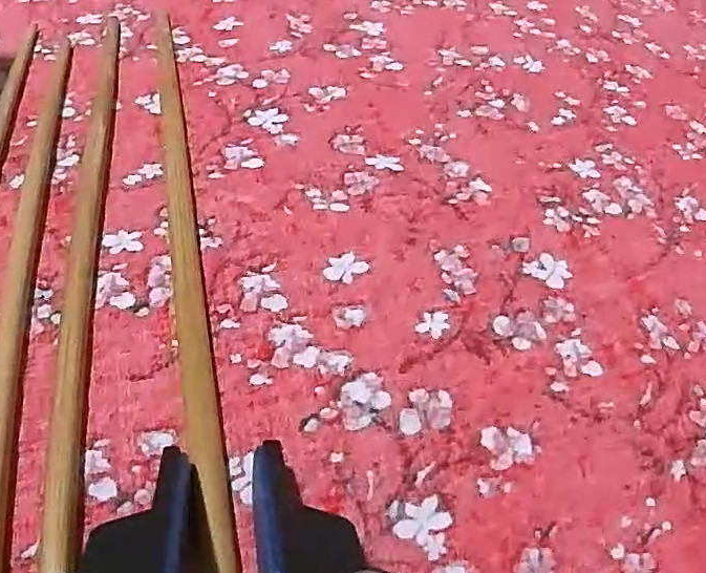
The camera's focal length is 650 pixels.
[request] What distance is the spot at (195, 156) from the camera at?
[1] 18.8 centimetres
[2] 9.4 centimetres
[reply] 1
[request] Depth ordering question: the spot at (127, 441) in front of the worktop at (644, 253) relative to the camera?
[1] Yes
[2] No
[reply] 1
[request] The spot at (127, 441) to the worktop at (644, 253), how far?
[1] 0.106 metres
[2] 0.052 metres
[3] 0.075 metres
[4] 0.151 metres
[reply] 4
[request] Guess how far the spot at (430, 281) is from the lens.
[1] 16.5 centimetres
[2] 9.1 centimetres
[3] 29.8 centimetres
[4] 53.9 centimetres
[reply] 1
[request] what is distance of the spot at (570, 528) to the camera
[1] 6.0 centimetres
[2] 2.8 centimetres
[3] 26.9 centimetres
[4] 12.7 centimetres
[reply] 4
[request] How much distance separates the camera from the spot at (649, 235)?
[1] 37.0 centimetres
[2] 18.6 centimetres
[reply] 2
